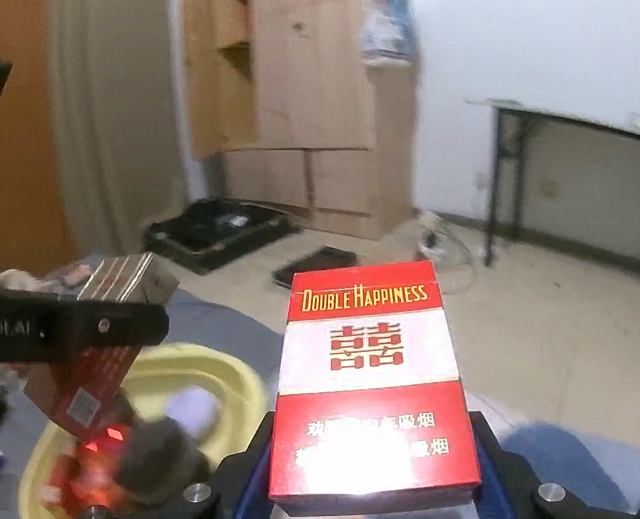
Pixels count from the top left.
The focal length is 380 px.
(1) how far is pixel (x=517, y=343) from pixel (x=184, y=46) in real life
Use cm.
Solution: My estimate is 215.7 cm.
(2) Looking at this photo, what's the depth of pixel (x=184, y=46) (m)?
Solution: It's about 1.786 m away.
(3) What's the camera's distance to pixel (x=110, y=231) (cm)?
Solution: About 175.7 cm from the camera.
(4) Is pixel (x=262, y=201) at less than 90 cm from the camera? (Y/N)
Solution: N
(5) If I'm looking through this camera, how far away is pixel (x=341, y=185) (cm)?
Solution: It's 181.7 cm away.
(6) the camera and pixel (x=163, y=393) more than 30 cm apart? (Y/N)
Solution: Y
